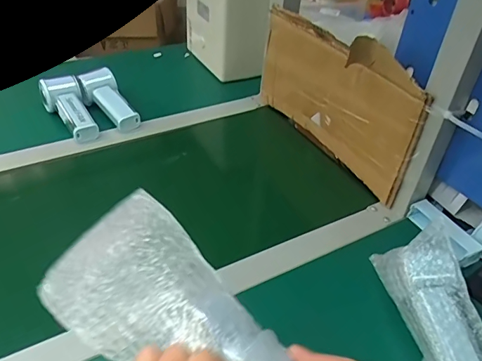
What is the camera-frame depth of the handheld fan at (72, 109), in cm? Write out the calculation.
Edge pixels: (53, 78), (82, 142)
Real size across the view ≈ 12.0 cm
Size in pixels = √((82 − 53)² + (142 − 78)²) = 70 px
Focal length ≈ 440 px
Depth = focal length × real size / size in pixels = 440 × 12.0 / 70 = 75.4 cm
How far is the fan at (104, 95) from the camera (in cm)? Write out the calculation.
Edge pixels: (87, 72), (126, 131)
Real size across the view ≈ 12.4 cm
Size in pixels = √((126 − 87)² + (131 − 72)²) = 71 px
Depth = focal length × real size / size in pixels = 440 × 12.4 / 71 = 76.8 cm
